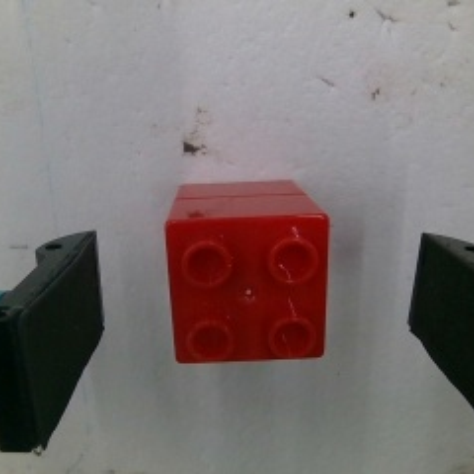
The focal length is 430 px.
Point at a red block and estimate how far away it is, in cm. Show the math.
Location: (247, 287)
Edges: (168, 272), (326, 272)
Apparent span = 326 − 168 = 158 px
Actual span ≈ 3.0 cm
Distance from the camera = focal length × actual span / apparent span = 430 × 3.0 / 158 = 8.2 cm
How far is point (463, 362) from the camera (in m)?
0.08
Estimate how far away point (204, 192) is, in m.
0.10
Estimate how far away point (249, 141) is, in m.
0.11
